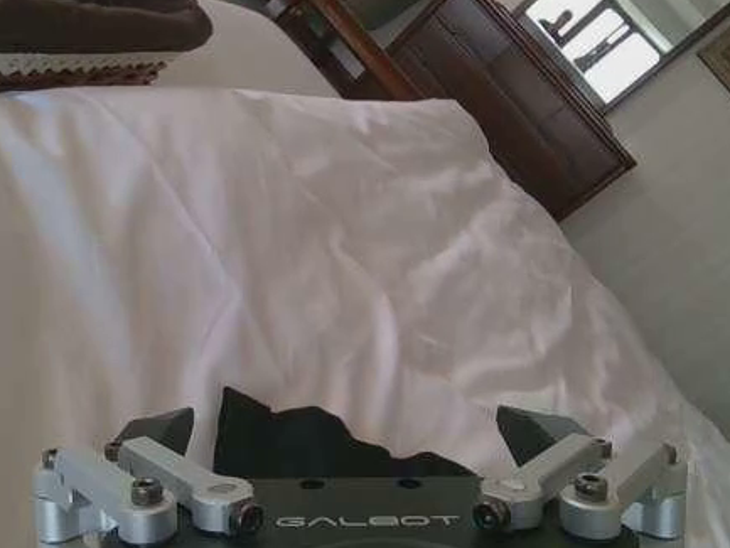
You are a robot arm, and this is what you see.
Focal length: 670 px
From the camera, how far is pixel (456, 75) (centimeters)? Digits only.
300.4
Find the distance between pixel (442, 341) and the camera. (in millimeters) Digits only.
659
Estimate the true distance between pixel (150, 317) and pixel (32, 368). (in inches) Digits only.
3.0
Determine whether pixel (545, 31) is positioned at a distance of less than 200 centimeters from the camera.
No.
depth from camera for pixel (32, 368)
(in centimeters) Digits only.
25.7
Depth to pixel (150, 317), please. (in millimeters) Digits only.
326
